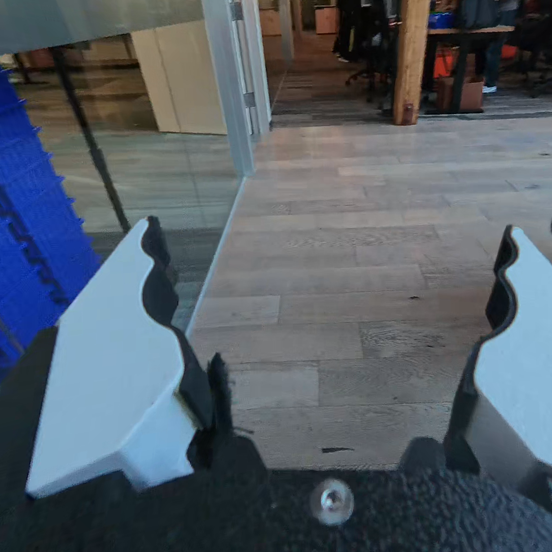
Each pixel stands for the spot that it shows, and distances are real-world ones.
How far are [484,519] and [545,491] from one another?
0.050 feet

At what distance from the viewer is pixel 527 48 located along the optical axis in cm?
383.2

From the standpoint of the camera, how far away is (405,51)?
2714 millimetres

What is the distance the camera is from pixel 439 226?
5.758 feet

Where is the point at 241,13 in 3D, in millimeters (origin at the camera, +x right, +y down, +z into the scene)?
(-245, -1999, 2664)

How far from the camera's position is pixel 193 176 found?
217.2 centimetres

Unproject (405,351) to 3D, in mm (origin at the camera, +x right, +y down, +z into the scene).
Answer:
(449, 250, 1197)

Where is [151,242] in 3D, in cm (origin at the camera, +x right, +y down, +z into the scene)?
(-3.8, -1.1, 12.0)

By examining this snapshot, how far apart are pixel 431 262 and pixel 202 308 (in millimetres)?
1002

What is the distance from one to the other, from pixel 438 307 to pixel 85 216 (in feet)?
4.577

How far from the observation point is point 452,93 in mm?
3236

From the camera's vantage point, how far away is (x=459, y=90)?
315.0 centimetres

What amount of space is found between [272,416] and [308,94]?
4291mm

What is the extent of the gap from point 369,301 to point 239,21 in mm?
2513

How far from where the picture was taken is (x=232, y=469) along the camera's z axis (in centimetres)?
5.9

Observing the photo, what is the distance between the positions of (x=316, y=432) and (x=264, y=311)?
529 millimetres

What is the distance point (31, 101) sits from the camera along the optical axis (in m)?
1.281

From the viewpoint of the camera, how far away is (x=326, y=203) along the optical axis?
2.078 m
